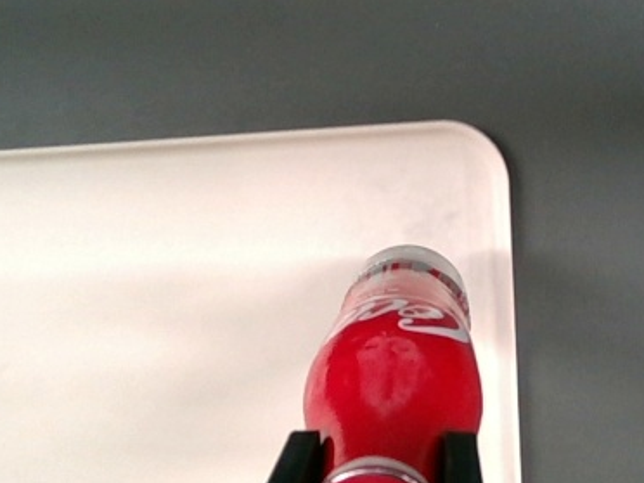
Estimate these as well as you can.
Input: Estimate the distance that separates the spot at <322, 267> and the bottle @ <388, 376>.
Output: About 224 millimeters
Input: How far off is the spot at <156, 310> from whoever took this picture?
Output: About 397 millimeters
